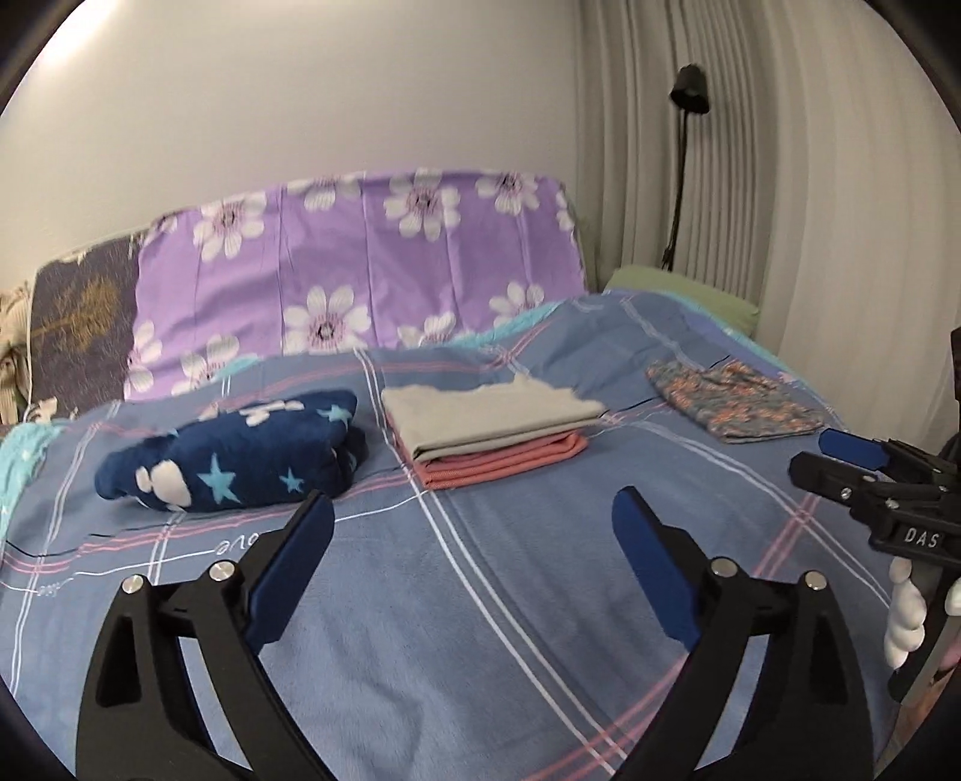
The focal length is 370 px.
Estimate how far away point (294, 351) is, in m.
0.849
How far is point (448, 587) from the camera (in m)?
0.259
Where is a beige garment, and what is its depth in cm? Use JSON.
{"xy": [435, 424], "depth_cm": 39.2}
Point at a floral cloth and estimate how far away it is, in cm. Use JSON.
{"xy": [732, 399], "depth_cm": 49.0}
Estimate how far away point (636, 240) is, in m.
1.235
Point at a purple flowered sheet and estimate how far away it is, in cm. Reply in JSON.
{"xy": [335, 264], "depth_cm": 91.1}
